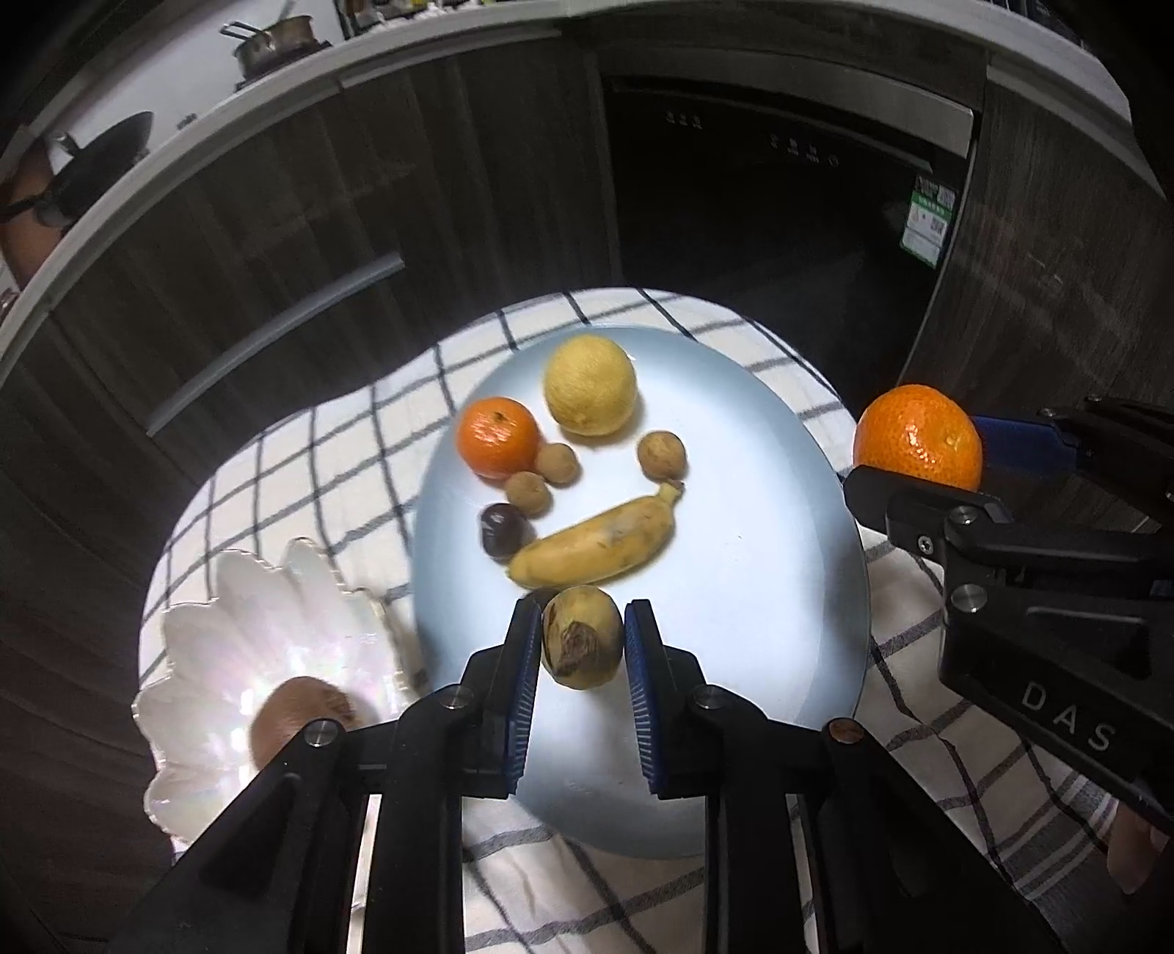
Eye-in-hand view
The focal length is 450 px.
> What is the distance between the camera and the white petal-shaped bowl? In centimeters, please. Tell me briefly.
The camera is 20.9 cm from the white petal-shaped bowl.
> What would you say the width of the lemon is? In centimeters, please. Tell me briefly.
Something like 5.1 cm.
> Okay, the checked cloth versus the plate at pixel (760, 581): which one's closer to the camera? Tell me briefly.
The plate is the nearer one.
